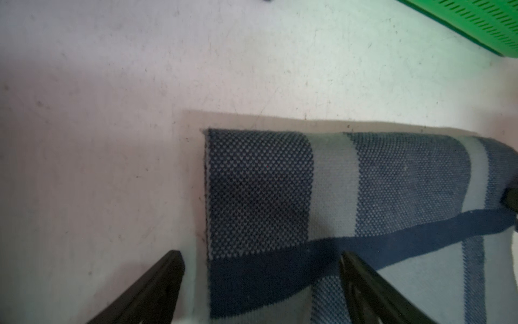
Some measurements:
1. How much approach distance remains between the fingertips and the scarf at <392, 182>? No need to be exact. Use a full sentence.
Measured along the approach axis, the fingertips are short of the scarf at <392, 182> by 3 cm.
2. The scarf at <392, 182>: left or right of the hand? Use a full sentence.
To reach the scarf at <392, 182>, the hand has to go right.
